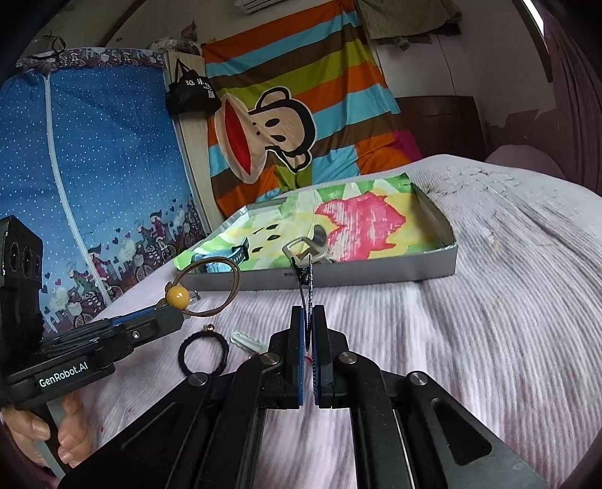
Q1. Checking: how far is pixel (210, 362) from pixel (229, 132) (centimeters)? Return JSON.
A1. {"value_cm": 150}

Q2. In this image, is pixel (229, 132) over 60cm away from the camera? Return JSON.
A2. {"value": true}

Q3. If you measured from the camera, would pixel (377, 96) or pixel (157, 384) be closer? Return JSON.
A3. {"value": "pixel (157, 384)"}

Q4. How far from the camera would you say pixel (210, 362) is (centimeters)? Return JSON.
A4. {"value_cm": 18}

Q5. What depth would a depth sensor at the camera report for pixel (182, 222) (centimeters)? Return JSON.
A5. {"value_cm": 107}

